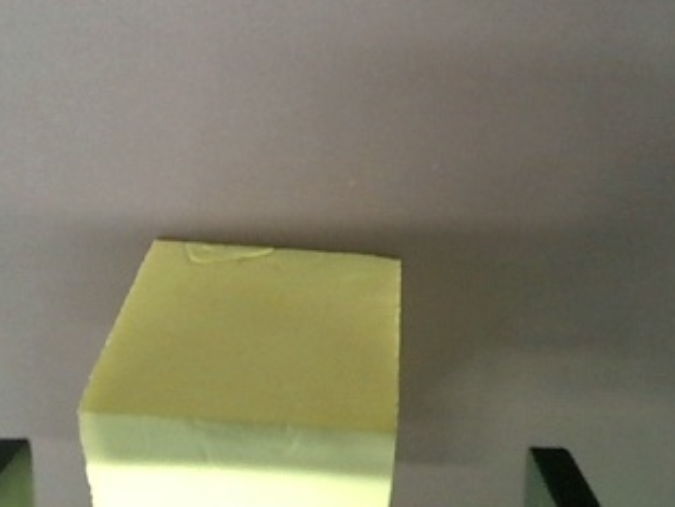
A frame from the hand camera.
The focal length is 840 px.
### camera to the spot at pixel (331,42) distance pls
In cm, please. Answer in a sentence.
From where the picture was taken, the spot at pixel (331,42) is about 17.9 cm away.

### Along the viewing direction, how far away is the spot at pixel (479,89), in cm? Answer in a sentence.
The camera is separated from the spot at pixel (479,89) by 18.3 cm.

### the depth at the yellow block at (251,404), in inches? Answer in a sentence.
The estimated depth of the yellow block at (251,404) from the camera is 6.5 in.

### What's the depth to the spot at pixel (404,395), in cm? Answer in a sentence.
From the viewpoint of this photo, the spot at pixel (404,395) is 23.5 cm away.

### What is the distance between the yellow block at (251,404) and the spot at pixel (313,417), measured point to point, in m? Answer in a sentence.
The distance separating the yellow block at (251,404) and the spot at pixel (313,417) is roughly 0.012 m.

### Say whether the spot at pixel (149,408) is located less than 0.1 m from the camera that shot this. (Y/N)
N

